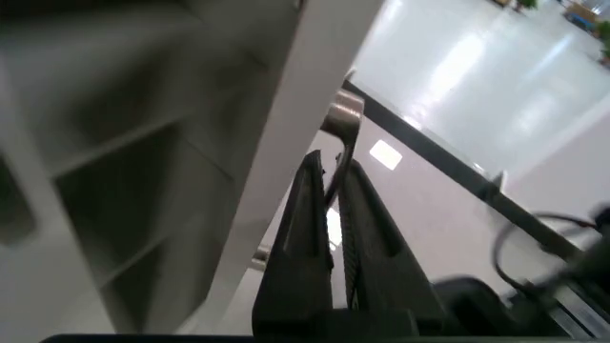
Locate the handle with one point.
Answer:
(344,113)

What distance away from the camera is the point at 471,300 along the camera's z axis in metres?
0.28
